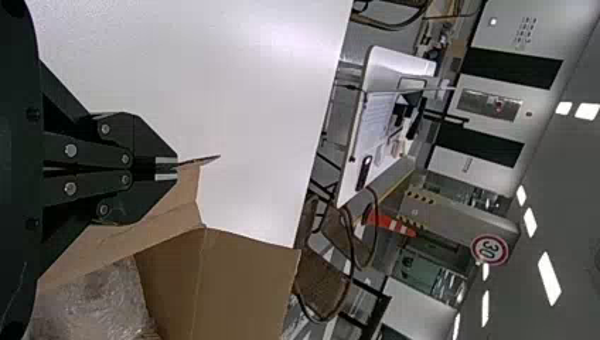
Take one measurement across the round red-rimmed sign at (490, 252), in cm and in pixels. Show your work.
Real size ≈ 41.7 cm
Edges: (490, 235), (490, 264)
Size in pixels = 264 − 235 = 29 px
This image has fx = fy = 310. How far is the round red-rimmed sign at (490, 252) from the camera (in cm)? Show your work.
Depth = focal length × real size / size in pixels = 310 × 41.7 / 29 = 445.8 cm
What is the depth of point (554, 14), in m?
7.522
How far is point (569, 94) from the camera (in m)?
7.236
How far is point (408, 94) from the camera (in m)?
1.336
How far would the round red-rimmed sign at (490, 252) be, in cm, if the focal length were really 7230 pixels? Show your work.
Depth = focal length × real size / size in pixels = 7230 × 41.7 / 29 = 10396.2 cm
